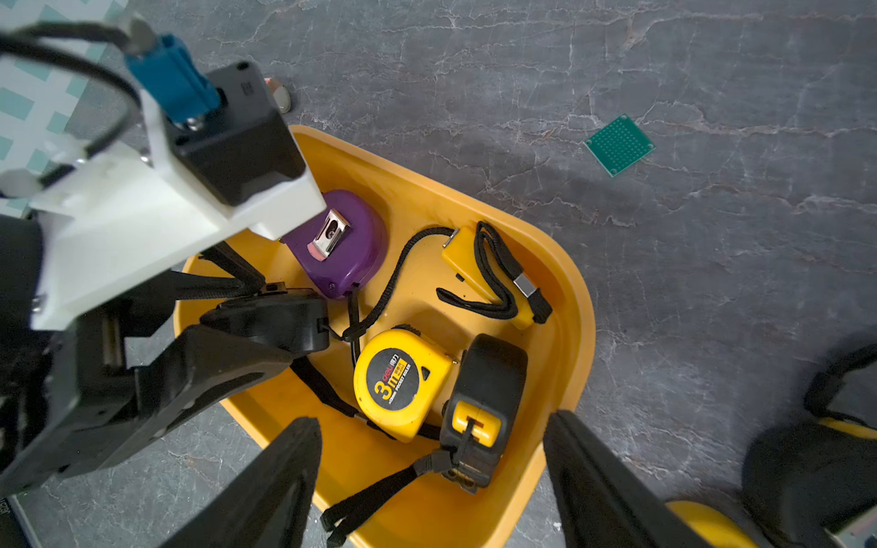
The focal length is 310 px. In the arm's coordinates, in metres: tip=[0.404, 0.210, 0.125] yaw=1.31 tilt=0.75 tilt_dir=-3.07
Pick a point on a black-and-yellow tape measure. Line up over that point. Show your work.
Black-and-yellow tape measure: at (483, 403)
Spot straight below the gripper: (466, 408)
Gap right in the picture ≈ 0.008 m
Gap up in the picture ≈ 0.002 m
Picture right, in the arm's axes = (cos(yaw), sin(yaw)) = (cos(1.31), sin(1.31)) = (0.258, 0.966)
Picture up, in the arm's axes = (-sin(yaw), cos(yaw)) = (-0.966, 0.258)
Move = gap right * picture right + gap up * picture up = 0.008 * (0.258, 0.966) + 0.002 * (-0.966, 0.258) = (0.000, 0.008) m
Goal = tip + move = (0.404, 0.210) + (0.000, 0.008) = (0.404, 0.218) m
Distance to move = sqrt(0.000^2 + 0.008^2) = 0.008 m
Lined up before moving (within 0.02 m)? 0.008 < 0.02, so yes
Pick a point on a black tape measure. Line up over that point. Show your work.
Black tape measure: at (271, 317)
Spot straight below the gripper: (466, 408)
Gap right in the picture ≈ -0.129 m
Gap up in the picture ≈ 0.042 m
Picture right, in the arm's axes = (cos(yaw), sin(yaw)) = (cos(1.31), sin(1.31)) = (0.258, 0.966)
Picture up, in the arm's axes = (-sin(yaw), cos(yaw)) = (-0.966, 0.258)
Move = gap right * picture right + gap up * picture up = -0.129 * (0.258, 0.966) + 0.042 * (-0.966, 0.258) = (-0.074, -0.114) m
Goal = tip + move = (0.404, 0.210) + (-0.074, -0.114) = (0.330, 0.096) m
Distance to move = sqrt((-0.074)^2 + (-0.114)^2) = 0.136 m
Lined up before moving (within 0.02 m)? 0.136 >= 0.02, so no
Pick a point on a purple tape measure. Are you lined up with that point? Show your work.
Purple tape measure: at (340, 246)
Spot straight below the gripper: (466, 408)
Gap right in the picture ≈ -0.096 m
Gap up in the picture ≈ 0.090 m
Picture right, in the arm's axes = (cos(yaw), sin(yaw)) = (cos(1.31), sin(1.31)) = (0.258, 0.966)
Picture up, in the arm's axes = (-sin(yaw), cos(yaw)) = (-0.966, 0.258)
Move = gap right * picture right + gap up * picture up = -0.096 * (0.258, 0.966) + 0.090 * (-0.966, 0.258) = (-0.112, -0.070) m
Goal = tip + move = (0.404, 0.210) + (-0.112, -0.070) = (0.292, 0.140) m
Distance to move = sqrt((-0.112)^2 + (-0.070)^2) = 0.132 m
Lined up (within 0.02 m)? 0.132 >= 0.02, so no
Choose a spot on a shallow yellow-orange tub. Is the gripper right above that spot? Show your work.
Shallow yellow-orange tub: at (578, 293)
Spot straight below the gripper: (466, 408)
Gap right in the picture ≈ 0.052 m
Gap up in the picture ≈ 0.048 m
Picture right, in the arm's axes = (cos(yaw), sin(yaw)) = (cos(1.31), sin(1.31)) = (0.258, 0.966)
Picture up, in the arm's axes = (-sin(yaw), cos(yaw)) = (-0.966, 0.258)
Move = gap right * picture right + gap up * picture up = 0.052 * (0.258, 0.966) + 0.048 * (-0.966, 0.258) = (-0.033, 0.063) m
Goal = tip + move = (0.404, 0.210) + (-0.033, 0.063) = (0.371, 0.273) m
Distance to move = sqrt((-0.033)^2 + 0.063^2) = 0.071 m
Lined up (within 0.02 m)? 0.071 >= 0.02, so no
